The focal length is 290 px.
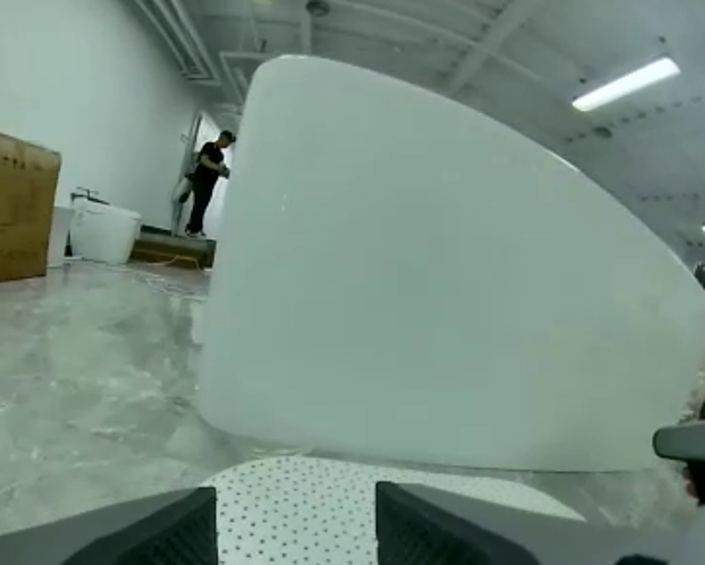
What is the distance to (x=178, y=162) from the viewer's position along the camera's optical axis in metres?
3.617

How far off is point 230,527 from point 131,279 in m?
1.663

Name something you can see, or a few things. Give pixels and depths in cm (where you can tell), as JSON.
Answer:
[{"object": "big white bathtub", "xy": [439, 269], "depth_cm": 42.7}, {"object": "person", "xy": [207, 172]}]

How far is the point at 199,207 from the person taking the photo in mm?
3767

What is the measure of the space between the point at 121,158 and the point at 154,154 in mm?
641

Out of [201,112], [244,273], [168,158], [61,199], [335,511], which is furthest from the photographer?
[201,112]

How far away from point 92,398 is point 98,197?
2.847m

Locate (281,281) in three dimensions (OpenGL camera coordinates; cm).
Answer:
(-9.6, 0.3, -39.4)

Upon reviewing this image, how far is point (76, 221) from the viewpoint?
174.5 cm

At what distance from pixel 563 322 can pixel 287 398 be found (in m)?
0.490

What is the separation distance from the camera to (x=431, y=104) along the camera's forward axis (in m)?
0.406

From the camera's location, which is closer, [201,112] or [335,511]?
[335,511]

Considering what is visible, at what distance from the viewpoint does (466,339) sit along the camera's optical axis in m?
0.443

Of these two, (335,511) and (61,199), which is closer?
(335,511)

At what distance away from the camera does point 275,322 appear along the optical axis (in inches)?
15.56

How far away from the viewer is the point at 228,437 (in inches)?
14.51

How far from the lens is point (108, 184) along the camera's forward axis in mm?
2282

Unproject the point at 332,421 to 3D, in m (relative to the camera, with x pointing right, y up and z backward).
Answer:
(-0.027, -0.212, -0.413)
